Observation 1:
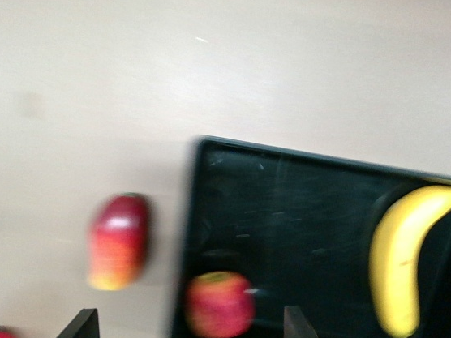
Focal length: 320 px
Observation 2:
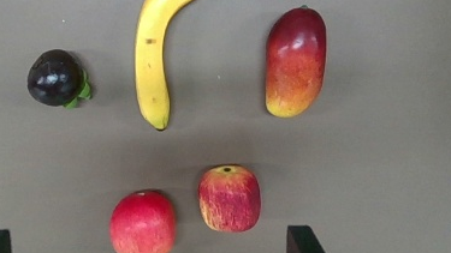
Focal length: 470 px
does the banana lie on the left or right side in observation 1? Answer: Right.
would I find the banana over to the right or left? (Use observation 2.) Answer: Left.
